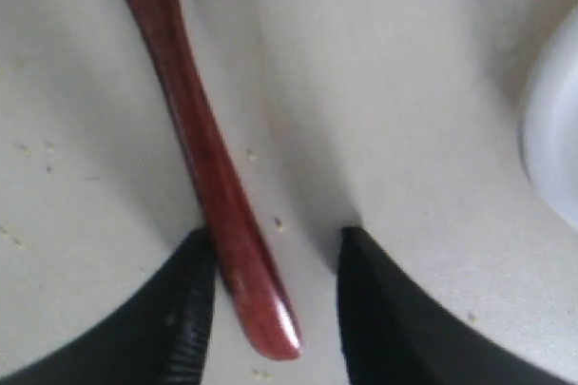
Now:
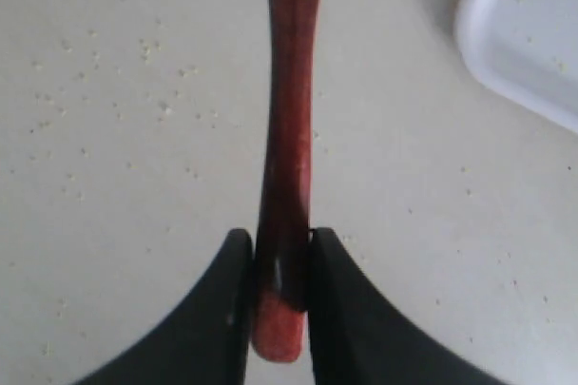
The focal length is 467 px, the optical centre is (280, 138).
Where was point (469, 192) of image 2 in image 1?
hidden
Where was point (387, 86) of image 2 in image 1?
[379, 160]
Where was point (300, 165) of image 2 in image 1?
moved
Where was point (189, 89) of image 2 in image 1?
[8, 98]
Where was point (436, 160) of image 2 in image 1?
[439, 292]
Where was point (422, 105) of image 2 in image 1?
[436, 204]
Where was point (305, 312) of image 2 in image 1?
on the gripper
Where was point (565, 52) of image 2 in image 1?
out of view
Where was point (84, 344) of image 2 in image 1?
out of view
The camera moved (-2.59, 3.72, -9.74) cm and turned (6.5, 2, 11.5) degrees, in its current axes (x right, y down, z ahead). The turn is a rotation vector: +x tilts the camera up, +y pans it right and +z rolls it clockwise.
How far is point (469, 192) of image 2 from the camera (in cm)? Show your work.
Same point in image 1: hidden, so can't triangulate
Depth by eye ≈ 23.0 cm
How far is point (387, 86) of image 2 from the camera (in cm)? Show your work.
Same point in image 1: (379, 160)
Lens distortion: small
Without the rotation = (379, 160) rotated by (-6.5, -2, -11.5) degrees = (371, 194)
Shift in y = 194 - 86 = 108 px
Pixels from centre = 194 - 138 = 56 px
Depth = (focal length · move down - pixels from centre · move ahead) / shift = (467 · 3.72 - 56 · (-9.74)) / 108 = (1737.24 - (-545.44)) / 108 = 2282.68 / 108 = 21.1 cm
